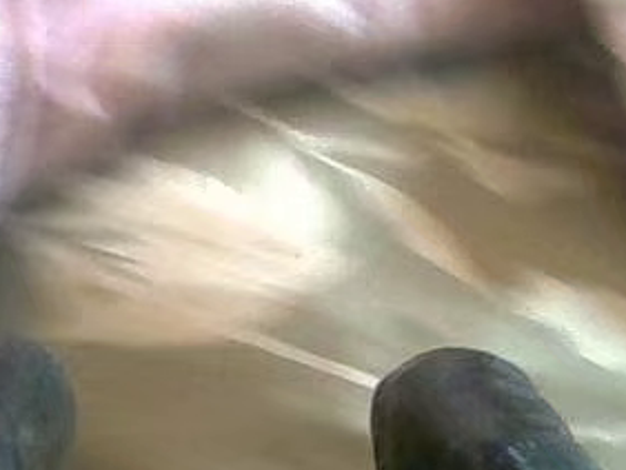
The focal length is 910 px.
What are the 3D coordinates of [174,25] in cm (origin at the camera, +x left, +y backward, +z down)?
(3.7, -23.9, -5.4)

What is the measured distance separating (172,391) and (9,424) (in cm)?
17.3

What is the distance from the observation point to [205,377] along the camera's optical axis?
24.5 cm

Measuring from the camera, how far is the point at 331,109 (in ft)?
0.911

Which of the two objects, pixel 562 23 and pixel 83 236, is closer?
pixel 83 236

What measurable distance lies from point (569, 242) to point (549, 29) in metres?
0.065

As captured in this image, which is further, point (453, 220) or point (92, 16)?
point (453, 220)

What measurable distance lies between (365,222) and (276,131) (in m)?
0.037

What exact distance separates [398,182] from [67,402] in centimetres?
18.9

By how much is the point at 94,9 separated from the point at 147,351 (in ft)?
0.297

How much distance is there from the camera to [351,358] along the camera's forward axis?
0.250 meters

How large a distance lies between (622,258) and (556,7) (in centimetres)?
7.5

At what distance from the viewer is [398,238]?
0.265m

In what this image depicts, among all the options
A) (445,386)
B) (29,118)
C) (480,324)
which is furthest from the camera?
(480,324)

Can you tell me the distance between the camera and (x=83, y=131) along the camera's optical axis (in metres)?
0.231

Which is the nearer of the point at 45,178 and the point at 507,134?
the point at 45,178

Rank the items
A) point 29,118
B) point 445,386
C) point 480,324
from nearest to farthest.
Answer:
point 445,386 < point 29,118 < point 480,324

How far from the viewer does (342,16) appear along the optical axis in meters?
0.265

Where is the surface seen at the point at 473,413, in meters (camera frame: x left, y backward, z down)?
(-0.015, -0.086, 0.017)

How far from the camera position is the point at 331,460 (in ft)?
0.811

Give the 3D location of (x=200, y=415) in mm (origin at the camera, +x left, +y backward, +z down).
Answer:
(31, -246, 50)

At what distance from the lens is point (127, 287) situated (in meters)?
0.244

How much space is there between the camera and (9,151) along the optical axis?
21.4 centimetres
